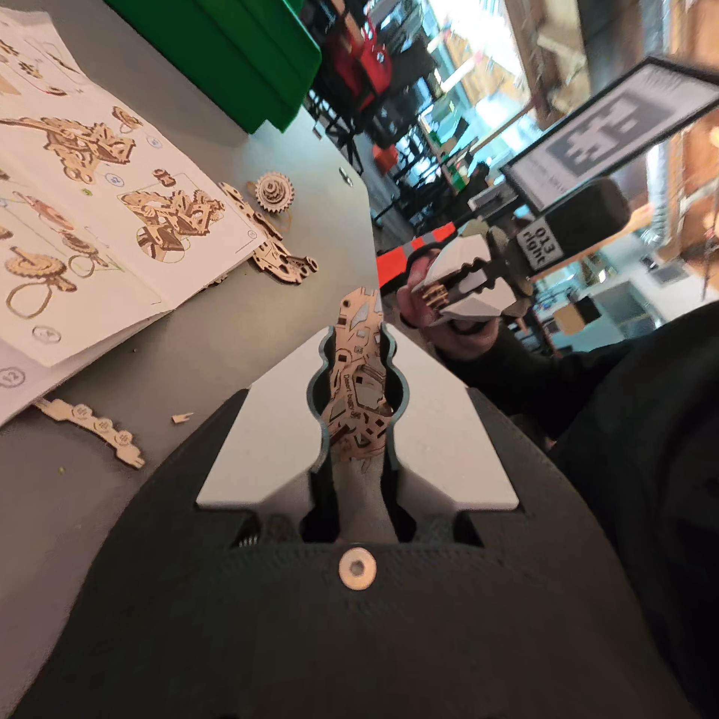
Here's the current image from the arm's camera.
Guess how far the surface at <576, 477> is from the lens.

0.282 m.

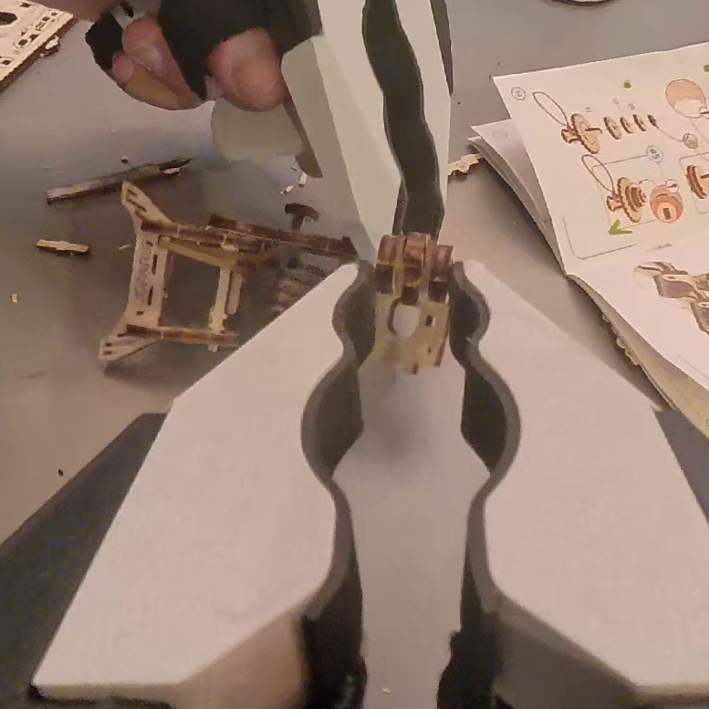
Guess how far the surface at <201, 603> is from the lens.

0.072 m.

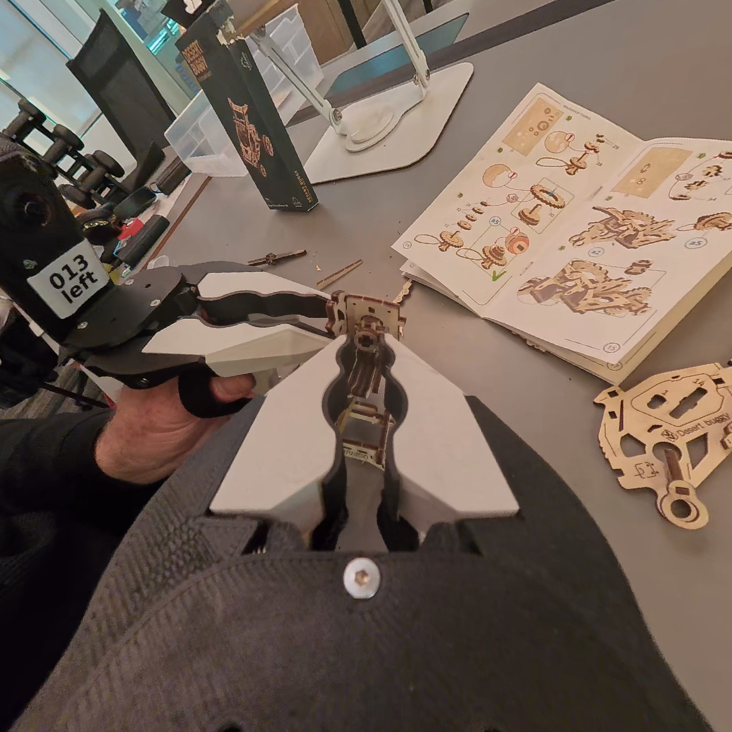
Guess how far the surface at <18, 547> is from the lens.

0.196 m.

